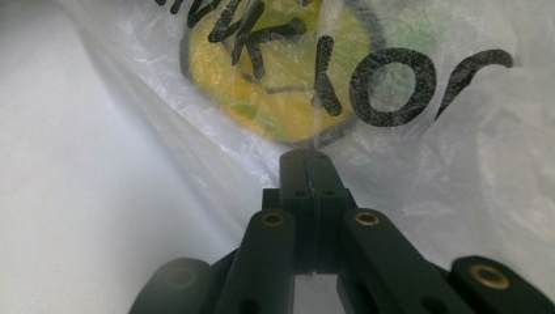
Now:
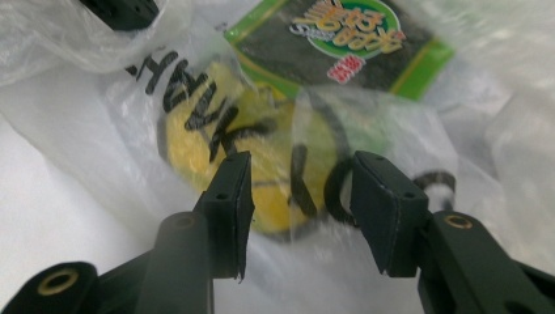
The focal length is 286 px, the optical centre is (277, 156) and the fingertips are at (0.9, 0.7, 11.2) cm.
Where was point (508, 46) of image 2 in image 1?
out of view
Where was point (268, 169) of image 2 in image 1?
[294, 72]
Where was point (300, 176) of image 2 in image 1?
[324, 73]
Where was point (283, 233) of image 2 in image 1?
[306, 140]
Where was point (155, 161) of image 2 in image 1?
[175, 76]
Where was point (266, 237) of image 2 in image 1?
[287, 145]
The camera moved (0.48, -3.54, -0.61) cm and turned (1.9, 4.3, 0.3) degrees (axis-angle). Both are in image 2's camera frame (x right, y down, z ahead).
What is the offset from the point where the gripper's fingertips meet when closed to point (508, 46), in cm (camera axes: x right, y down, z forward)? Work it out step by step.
Same point in image 1: out of view, so can't triangulate
Depth by eye ≈ 15.8 cm
Right of the camera ≈ 12.9 cm
Down from the camera ≈ -6.2 cm
From the fingertips = (right, down, depth) - fingertips = (12.9, -6.2, 15.8) - (0.9, 0.7, 11.2) = (12.0, -6.9, 4.6) cm
Is that point where the fingertips would close? no
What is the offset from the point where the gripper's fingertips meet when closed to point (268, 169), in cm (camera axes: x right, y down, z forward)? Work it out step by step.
Same point in image 1: (294, 72)
Lens distortion: small
Corrected for the turn = (294, 72) rotated by (-1.9, -4.3, -0.3) degrees = (272, 82)
Parallax in y = 82 - 169 = -87 px
Pixels from centre = 82 - 156 = -74 px
Depth = (focal length × move down - pixels from centre × move ahead) / parallax = (286 × (-3.54) - (-74) × (-0.61)) / (-87) = (-1012.44 - 45.14) / (-87) = -1057.58 / (-87) = 12.2 cm
Right of the camera = (x - centre x) × depth / focal length = (268 - 277) × 12.2 / 286 = -0.4 cm
Down from the camera = (y - centre y) × depth / focal length = (169 - 156) × 12.2 / 286 = 0.6 cm
From the fingertips = (right, down, depth) - fingertips = (-0.4, 0.6, 12.2) - (0.9, 0.7, 11.2) = (-1.3, -0.1, 1.0) cm
Is that point where the fingertips would close? maybe
